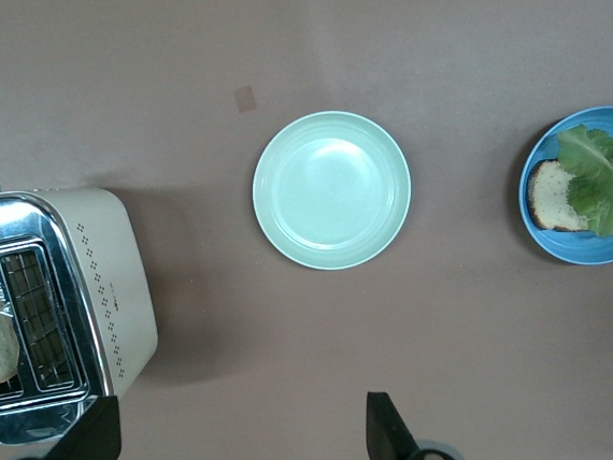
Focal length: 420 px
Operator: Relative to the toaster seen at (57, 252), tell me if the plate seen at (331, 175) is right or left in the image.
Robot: Right
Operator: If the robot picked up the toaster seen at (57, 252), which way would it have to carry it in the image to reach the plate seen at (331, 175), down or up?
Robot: Up
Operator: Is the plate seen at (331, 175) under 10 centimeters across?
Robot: No
